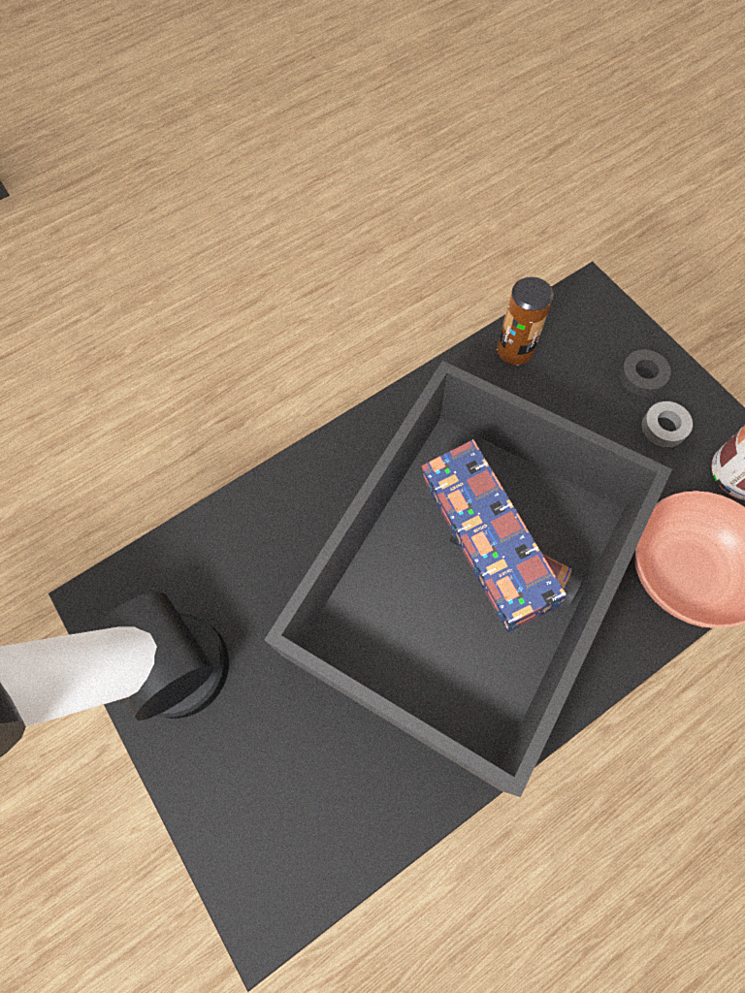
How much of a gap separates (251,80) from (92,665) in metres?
2.216

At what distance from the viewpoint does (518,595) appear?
0.699 m

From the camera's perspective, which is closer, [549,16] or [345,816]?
[345,816]

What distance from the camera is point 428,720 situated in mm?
770

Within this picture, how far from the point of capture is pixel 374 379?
173.8cm

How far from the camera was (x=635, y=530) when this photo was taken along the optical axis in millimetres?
728

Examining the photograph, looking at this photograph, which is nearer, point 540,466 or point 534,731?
point 534,731

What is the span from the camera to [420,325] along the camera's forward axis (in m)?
1.798

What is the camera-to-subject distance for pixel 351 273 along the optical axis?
6.135 ft

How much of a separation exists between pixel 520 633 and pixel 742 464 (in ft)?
1.134

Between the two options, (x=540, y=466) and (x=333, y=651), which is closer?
(x=333, y=651)

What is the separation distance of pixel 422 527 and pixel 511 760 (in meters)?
0.303

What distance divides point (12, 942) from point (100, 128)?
223.7 cm

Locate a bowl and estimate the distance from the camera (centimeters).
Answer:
(696,559), 83.2 centimeters

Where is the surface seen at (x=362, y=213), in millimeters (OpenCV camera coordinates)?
(-30, -845, 1952)

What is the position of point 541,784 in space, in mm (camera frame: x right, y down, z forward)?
(353, 603, 1364)

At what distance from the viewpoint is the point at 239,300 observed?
1.847m

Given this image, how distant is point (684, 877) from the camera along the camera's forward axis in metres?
1.295
